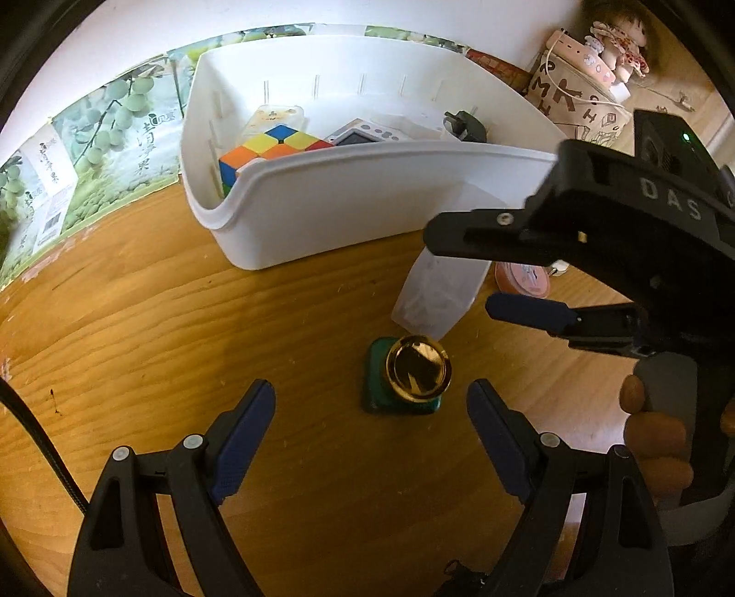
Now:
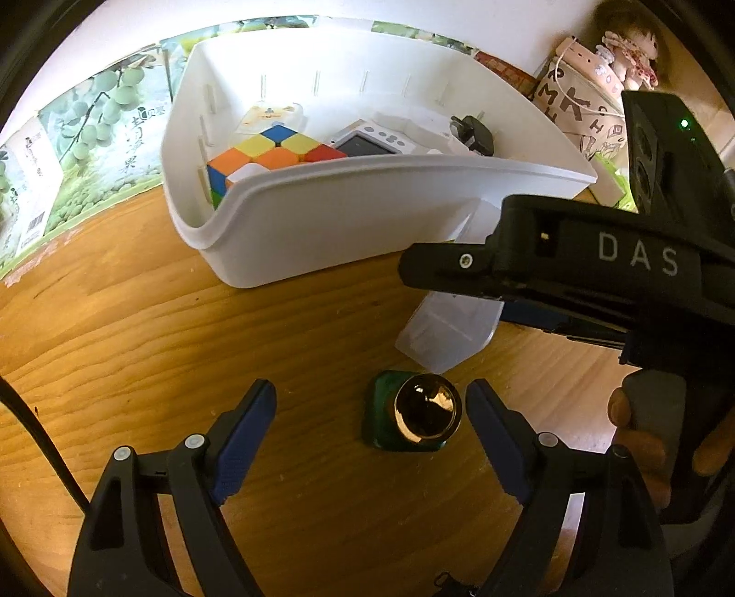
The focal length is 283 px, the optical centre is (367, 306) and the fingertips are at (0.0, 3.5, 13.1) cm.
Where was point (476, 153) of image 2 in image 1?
[471, 145]
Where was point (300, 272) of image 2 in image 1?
[303, 254]
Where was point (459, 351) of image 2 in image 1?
[449, 320]
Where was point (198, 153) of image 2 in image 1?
[209, 152]
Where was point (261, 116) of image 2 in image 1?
[265, 119]
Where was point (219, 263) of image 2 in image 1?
[230, 245]
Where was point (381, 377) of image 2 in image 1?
[377, 342]
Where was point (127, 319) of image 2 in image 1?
[143, 303]
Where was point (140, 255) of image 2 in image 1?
[156, 245]
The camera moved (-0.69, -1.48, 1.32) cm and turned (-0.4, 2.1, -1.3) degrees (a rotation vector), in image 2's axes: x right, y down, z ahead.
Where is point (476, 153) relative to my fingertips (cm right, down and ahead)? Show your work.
In image 1: (471, 145)
Lens distortion: too large to triangulate
Estimated depth: about 23.9 cm
Right of the camera: about 11.0 cm
Down from the camera: about -15.5 cm
Offset = (right, down, depth) - fingertips = (11.0, -15.5, 23.9) - (0.0, 3.5, 13.1) = (11.0, -19.0, 10.8) cm
Between the fingers? no
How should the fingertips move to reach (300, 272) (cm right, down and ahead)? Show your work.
In image 1: (303, 254)
Lens distortion: small
With the camera's turn undone = (303, 254) rotated by (0.4, -2.1, 1.3) degrees = (293, 250)
Shift in y = 250 - 272 = -22 px
Pixels from centre = 250 - 306 = -56 px
Depth = (focal length * move down - pixels from centre * move ahead) / shift = (283 * (-1.48) - (-56) * 1.32) / (-22) = (-418.84 - (-73.92)) / (-22) = -344.92 / (-22) = 15.7 cm
Right of the camera = (x - centre x) * depth / focal length = (300 - 367) * 15.7 / 283 = -3.7 cm
Down from the camera = (y - centre y) * depth / focal length = (272 - 306) * 15.7 / 283 = -1.9 cm
Offset = (right, down, depth) - fingertips = (-3.7, -1.9, 15.7) - (0.0, 3.5, 13.1) = (-3.7, -5.4, 2.6) cm
Between the fingers? no
